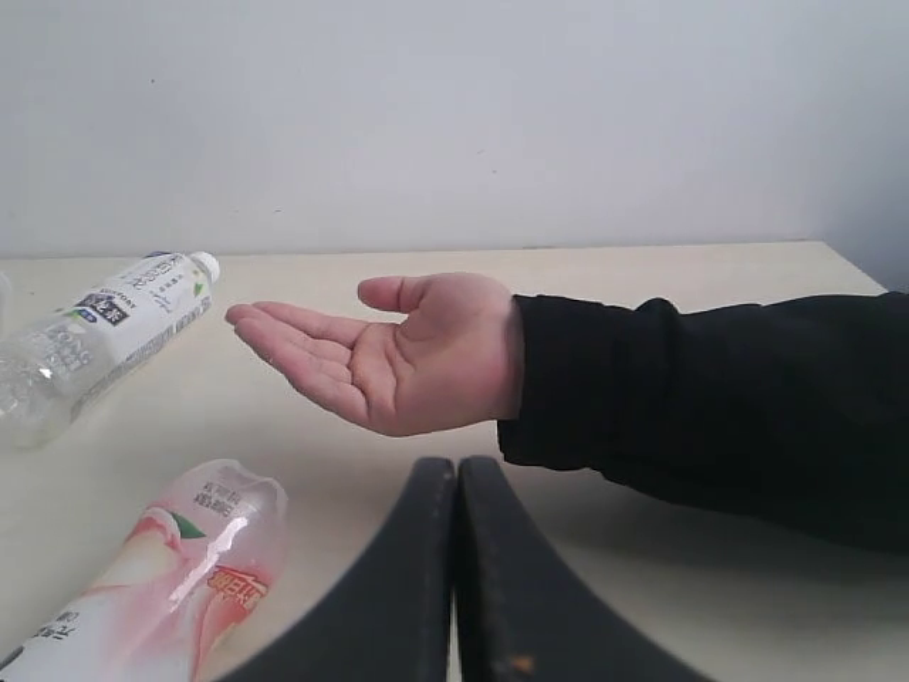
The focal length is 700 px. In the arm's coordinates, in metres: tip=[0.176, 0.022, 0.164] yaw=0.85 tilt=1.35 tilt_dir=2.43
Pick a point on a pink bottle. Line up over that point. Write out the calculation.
Pink bottle: pixel (164, 576)
Spot straight below the gripper: below the image
Offset right in the image ≈ -0.107 m
Offset up in the image ≈ 0.086 m
Image right, in the arm's axes = (cos(yaw), sin(yaw)) = (cos(0.85), sin(0.85)) = (0.660, 0.751)
Image up, in the arm's axes = (-sin(yaw), cos(yaw)) = (-0.751, 0.660)
Move = offset right × image right + offset up × image up = -0.107 × (0.660, 0.751) + 0.086 × (-0.751, 0.660) = (-0.135, -0.024) m
New position = tip + move = (0.176, 0.022) + (-0.135, -0.024) = (0.041, -0.002) m
Distance to move = √((-0.135)² + (-0.024)²) = 0.137 m
Already lined up (within 0.02 m)? 0.137 ≥ 0.02, so no
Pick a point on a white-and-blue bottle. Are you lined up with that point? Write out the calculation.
White-and-blue bottle: pixel (107, 334)
Spot straight below the gripper: below the image
Offset right in the image ≈ -0.221 m
Offset up in the image ≈ 0.293 m
Image right, in the arm's axes = (cos(yaw), sin(yaw)) = (cos(0.85), sin(0.85)) = (0.660, 0.751)
Image up, in the arm's axes = (-sin(yaw), cos(yaw)) = (-0.751, 0.660)
Move = offset right × image right + offset up × image up = -0.221 × (0.660, 0.751) + 0.293 × (-0.751, 0.660) = (-0.366, 0.027) m
New position = tip + move = (0.176, 0.022) + (-0.366, 0.027) = (-0.190, 0.049) m
Distance to move = √((-0.366)² + 0.027²) = 0.367 m
Lined up (within 0.02 m)? 0.367 ≥ 0.02, so no
